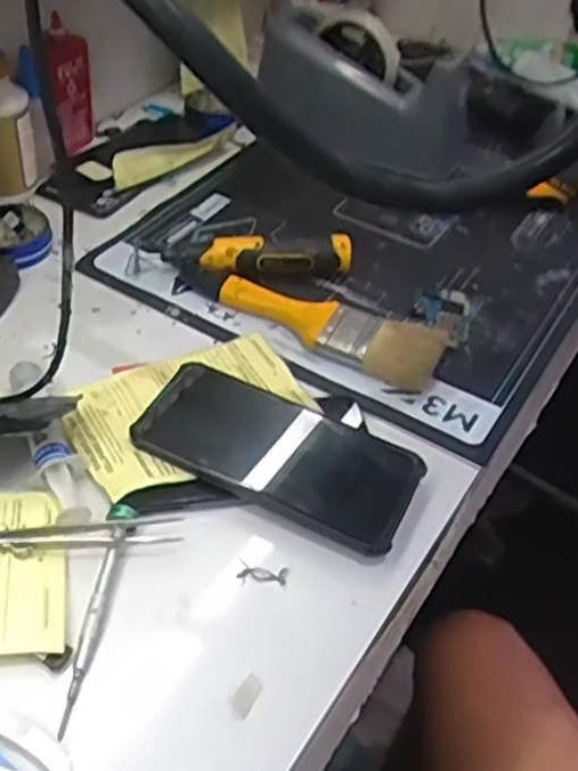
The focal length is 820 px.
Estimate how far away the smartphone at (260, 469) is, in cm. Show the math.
Edge pixels: (156, 395), (406, 513)
True size across the line of sight ≈ 16.7 cm
Size in the image = sqrt((406 - 156)^2 + (513 - 395)^2) = 276 px
Depth = focal length * true size / size in the image = 820 * 16.7 / 276 = 49.6 cm
